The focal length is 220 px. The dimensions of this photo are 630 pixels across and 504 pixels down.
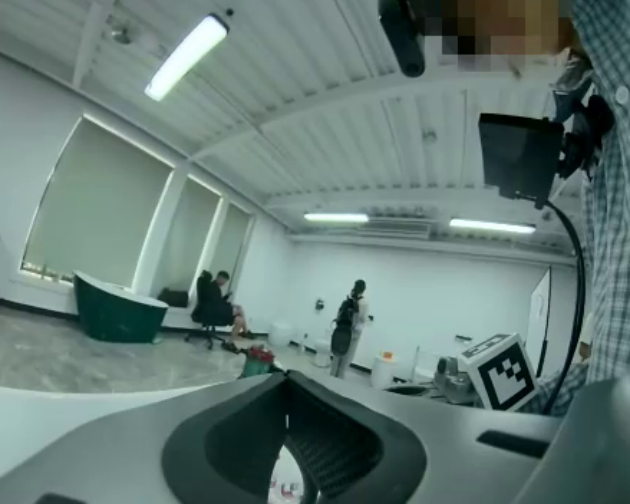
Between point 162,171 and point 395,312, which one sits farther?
point 395,312

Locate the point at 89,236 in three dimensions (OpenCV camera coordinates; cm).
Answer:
(-301.8, -25.8, 200.6)

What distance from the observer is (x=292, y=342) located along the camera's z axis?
480.5 cm

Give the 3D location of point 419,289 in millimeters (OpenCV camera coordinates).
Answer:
(2022, 696, 4026)

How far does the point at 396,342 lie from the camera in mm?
3904

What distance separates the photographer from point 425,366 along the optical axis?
3.505 meters

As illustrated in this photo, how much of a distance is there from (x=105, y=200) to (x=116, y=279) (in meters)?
1.176

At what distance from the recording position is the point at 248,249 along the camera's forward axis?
14.133 feet

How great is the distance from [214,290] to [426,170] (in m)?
3.610

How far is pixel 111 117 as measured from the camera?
1976mm

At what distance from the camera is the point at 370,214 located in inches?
161.80

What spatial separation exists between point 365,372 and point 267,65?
4913mm

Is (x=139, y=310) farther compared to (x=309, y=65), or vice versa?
(x=139, y=310)

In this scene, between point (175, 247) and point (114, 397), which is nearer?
point (114, 397)

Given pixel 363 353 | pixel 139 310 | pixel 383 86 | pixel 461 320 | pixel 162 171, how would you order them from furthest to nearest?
pixel 363 353 → pixel 461 320 → pixel 162 171 → pixel 139 310 → pixel 383 86

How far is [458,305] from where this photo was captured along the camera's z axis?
364.7 cm

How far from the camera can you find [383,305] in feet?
13.847

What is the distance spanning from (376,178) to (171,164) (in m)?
3.258

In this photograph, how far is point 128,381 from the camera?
1282 millimetres

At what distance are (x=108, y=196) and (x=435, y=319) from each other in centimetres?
572.3

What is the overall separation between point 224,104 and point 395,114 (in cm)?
189.7

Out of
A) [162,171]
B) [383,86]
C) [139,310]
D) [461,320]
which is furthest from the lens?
[461,320]

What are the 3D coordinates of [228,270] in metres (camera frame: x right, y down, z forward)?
(-1.683, 0.364, 4.015)
